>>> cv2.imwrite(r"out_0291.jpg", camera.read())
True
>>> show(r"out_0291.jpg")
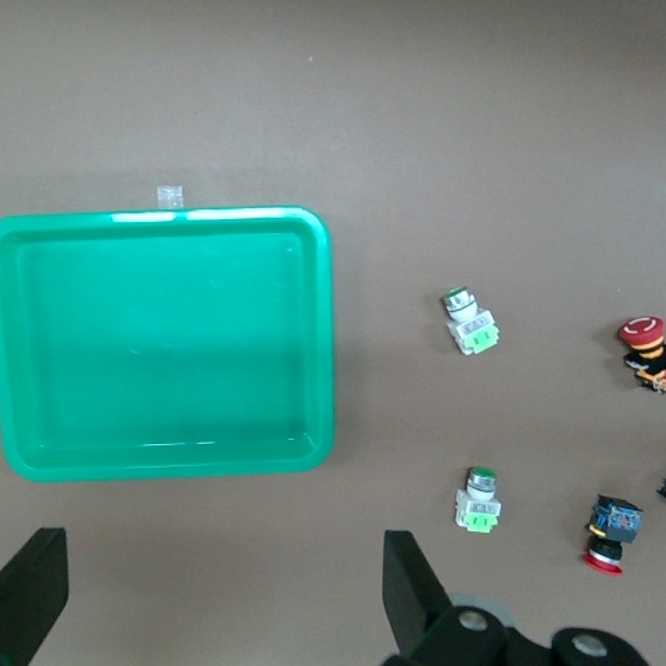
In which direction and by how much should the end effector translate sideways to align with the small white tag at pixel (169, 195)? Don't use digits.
Eighty millimetres to the left.

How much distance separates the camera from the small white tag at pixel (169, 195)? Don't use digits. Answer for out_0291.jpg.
Five hundred twenty-eight millimetres.

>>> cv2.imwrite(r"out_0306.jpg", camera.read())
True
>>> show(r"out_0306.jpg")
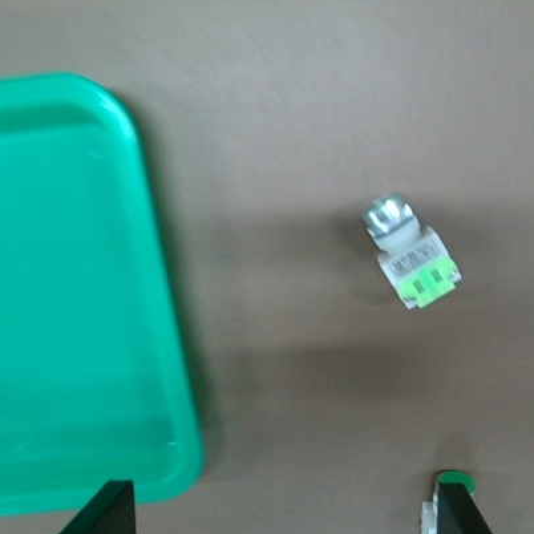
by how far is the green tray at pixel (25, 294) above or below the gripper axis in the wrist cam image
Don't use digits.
Fifty-one millimetres up.

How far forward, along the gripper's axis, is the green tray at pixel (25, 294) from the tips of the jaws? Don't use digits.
One hundred sixty-nine millimetres.

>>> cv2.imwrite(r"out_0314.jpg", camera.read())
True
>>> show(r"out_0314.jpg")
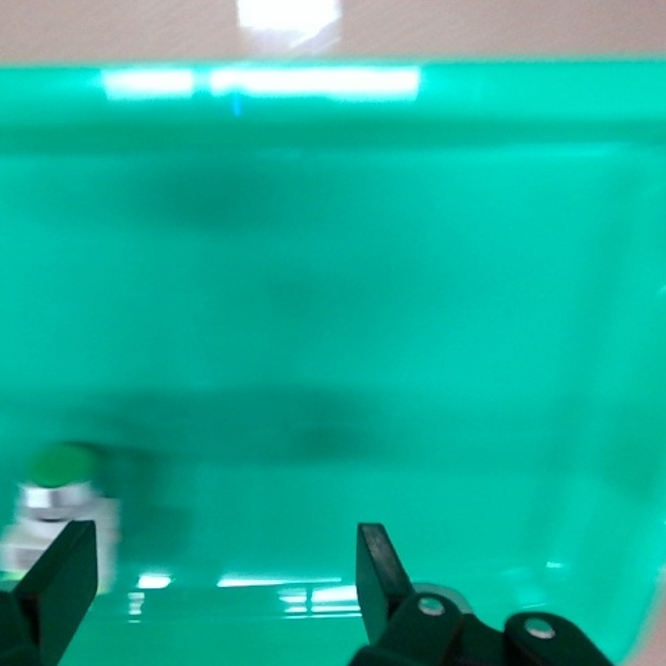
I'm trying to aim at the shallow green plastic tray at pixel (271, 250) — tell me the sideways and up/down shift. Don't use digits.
Fourteen millimetres to the right and ninety-one millimetres up.

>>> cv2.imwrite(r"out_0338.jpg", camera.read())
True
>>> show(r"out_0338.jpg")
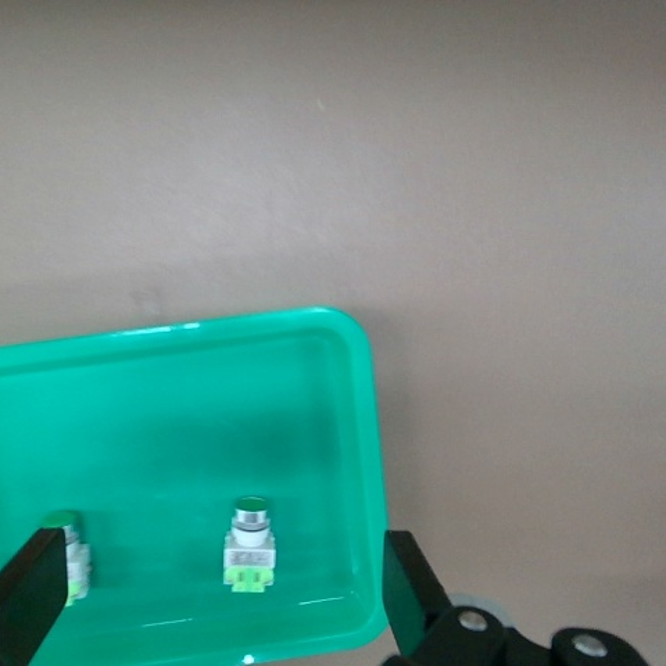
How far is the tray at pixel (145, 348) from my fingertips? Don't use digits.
Two hundred twenty-nine millimetres.

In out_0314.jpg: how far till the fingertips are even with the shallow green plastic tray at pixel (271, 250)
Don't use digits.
Thirty-one millimetres.

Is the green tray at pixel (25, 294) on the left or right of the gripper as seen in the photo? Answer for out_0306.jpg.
Left.

